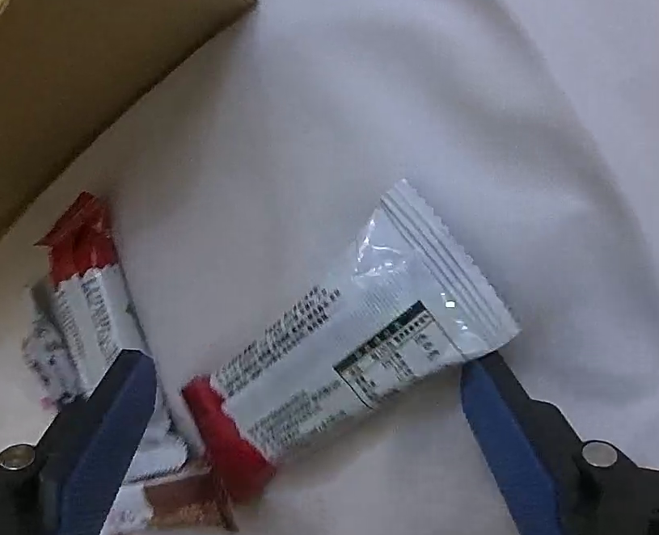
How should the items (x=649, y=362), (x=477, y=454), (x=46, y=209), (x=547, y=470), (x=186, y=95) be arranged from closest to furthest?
1. (x=547, y=470)
2. (x=649, y=362)
3. (x=477, y=454)
4. (x=186, y=95)
5. (x=46, y=209)

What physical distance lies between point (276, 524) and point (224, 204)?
0.11 metres

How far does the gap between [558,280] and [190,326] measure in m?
0.11

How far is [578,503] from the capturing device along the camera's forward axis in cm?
6.7

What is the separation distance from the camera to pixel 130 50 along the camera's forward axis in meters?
0.12

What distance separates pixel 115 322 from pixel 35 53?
0.10m

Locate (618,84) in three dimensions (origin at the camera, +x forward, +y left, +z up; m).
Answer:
(0.092, -0.065, 0.039)

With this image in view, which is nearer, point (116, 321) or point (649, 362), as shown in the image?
point (649, 362)

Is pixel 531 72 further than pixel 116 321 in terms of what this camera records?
No

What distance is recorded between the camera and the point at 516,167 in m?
0.11

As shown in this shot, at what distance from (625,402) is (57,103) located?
0.17 metres

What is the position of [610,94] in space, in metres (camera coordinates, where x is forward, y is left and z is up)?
(0.093, -0.063, 0.037)

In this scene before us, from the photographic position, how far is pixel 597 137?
97 millimetres

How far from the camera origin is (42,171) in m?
0.17

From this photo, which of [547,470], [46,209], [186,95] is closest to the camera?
[547,470]

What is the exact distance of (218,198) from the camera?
148 millimetres

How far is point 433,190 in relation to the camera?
0.12m

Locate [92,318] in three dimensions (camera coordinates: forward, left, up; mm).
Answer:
(166, 85, -20)

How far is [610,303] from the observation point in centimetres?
10.1

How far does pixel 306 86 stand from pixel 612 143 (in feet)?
0.27

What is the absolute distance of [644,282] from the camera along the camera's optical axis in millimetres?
97

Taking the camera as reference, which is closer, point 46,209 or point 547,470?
point 547,470

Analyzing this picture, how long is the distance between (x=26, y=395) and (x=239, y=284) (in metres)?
0.16
